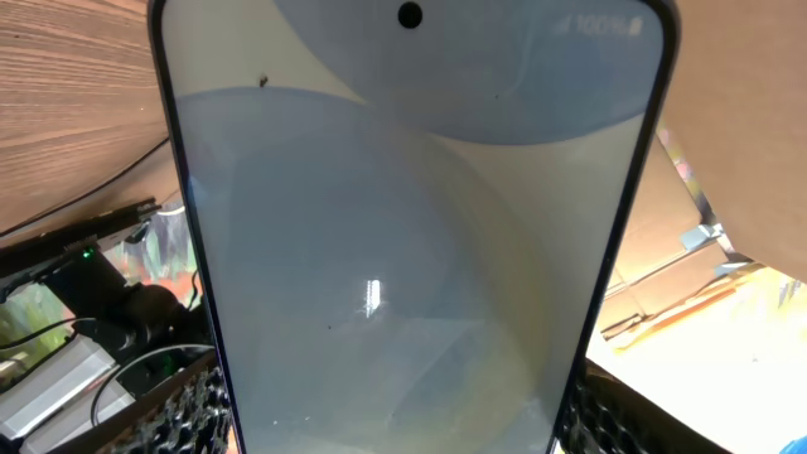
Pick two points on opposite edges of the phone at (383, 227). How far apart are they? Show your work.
True size ≈ 7.5 cm
Edges: (191, 227), (623, 227)
Size in pixels = 623 - 191 = 432 px
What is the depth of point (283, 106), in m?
0.06
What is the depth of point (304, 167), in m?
0.07
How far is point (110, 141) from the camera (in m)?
0.35
